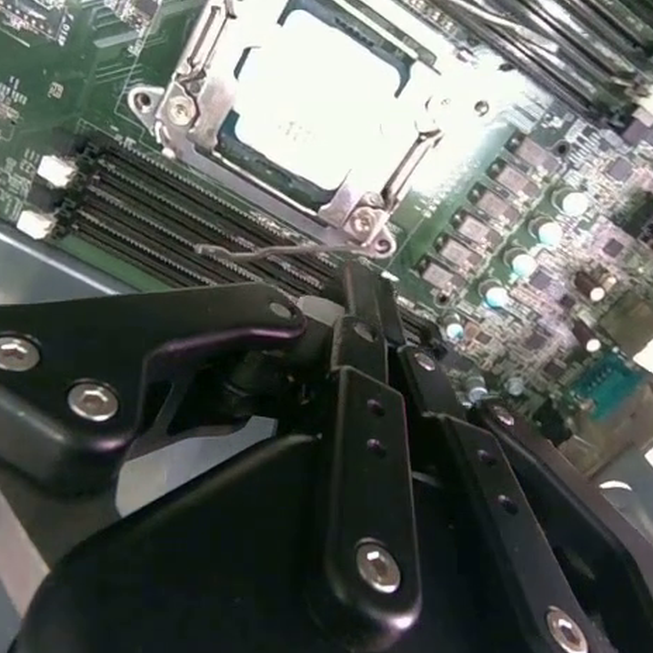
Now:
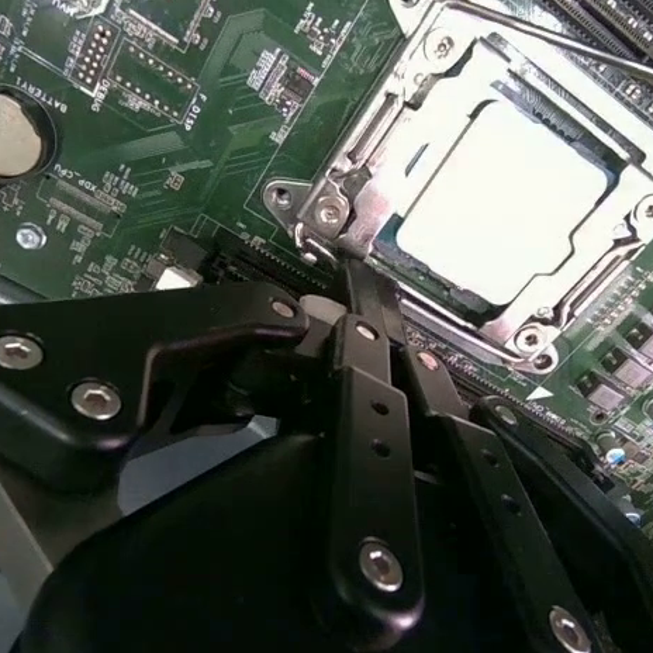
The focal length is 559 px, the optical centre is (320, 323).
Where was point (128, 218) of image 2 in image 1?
[21, 124]
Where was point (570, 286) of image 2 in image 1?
[390, 174]
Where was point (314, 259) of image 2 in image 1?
[173, 155]
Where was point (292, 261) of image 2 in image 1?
[159, 158]
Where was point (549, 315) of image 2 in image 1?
[378, 202]
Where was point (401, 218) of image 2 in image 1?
[237, 114]
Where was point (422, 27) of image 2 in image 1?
out of view
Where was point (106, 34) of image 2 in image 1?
out of view
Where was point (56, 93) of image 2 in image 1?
out of view
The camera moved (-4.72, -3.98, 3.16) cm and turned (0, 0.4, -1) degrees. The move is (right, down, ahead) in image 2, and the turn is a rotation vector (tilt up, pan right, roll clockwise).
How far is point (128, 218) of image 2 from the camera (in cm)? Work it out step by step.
Same point in image 1: (21, 124)
Lens distortion: small
With the camera's turn undone = (21, 124) rotated by (0, -0.4, 1) degrees = (20, 118)
Parallax in x = 20 - 128 = -108 px
Pixels from centre = 20 - 320 = -300 px
Depth = (focal length * move right - pixels from centre * move ahead) / parallax = (559 * (-4.72) - (-300) * 3.16) / (-108) = (-2638.48 - (-948)) / (-108) = -1690.48 / (-108) = 15.7 cm
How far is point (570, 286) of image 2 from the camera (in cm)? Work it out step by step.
Same point in image 1: (390, 174)
Lens distortion: small
With the camera's turn undone = (390, 174) rotated by (0, -0.4, 1) degrees = (389, 175)
Parallax in x = 389 - 570 = -181 px
Pixels from centre = 389 - 320 = 69 px
Depth = (focal length * move right - pixels from centre * move ahead) / parallax = (559 * (-4.72) - 69 * 3.16) / (-181) = (-2638.48 - 218.04) / (-181) = -2856.52 / (-181) = 15.8 cm
